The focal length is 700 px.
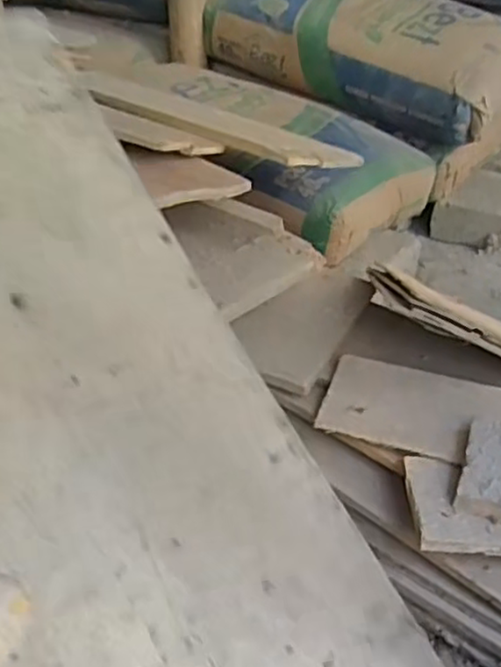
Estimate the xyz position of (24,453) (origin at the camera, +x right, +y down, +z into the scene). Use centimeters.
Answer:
(-11.4, 6.1, 36.0)

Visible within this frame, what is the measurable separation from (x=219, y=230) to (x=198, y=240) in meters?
0.034

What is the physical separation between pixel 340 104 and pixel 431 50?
0.575ft

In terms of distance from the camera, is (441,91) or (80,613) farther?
(441,91)

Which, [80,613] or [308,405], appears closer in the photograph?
[80,613]

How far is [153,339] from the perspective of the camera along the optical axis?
16.77 inches

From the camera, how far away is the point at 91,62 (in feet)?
3.608

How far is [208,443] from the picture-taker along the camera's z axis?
412mm

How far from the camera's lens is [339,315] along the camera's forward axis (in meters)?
0.846

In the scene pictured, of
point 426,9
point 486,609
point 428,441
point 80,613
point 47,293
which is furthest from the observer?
point 426,9

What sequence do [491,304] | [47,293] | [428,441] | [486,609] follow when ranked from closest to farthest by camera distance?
[47,293]
[486,609]
[428,441]
[491,304]

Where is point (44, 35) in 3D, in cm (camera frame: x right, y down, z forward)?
(-13.3, -19.4, 48.3)

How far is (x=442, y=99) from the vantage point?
115.1 cm

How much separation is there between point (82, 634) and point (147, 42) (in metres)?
1.311

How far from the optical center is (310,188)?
984 mm

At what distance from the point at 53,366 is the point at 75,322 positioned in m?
0.031

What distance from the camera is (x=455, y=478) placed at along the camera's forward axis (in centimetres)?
64.5

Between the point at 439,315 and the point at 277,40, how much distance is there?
783 millimetres

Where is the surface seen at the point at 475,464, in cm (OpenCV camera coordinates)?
(21.2, 12.3, 63.9)

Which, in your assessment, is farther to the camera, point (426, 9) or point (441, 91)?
point (426, 9)

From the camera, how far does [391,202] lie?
3.484ft

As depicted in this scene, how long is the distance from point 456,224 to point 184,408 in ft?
3.193

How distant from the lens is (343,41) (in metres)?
1.243
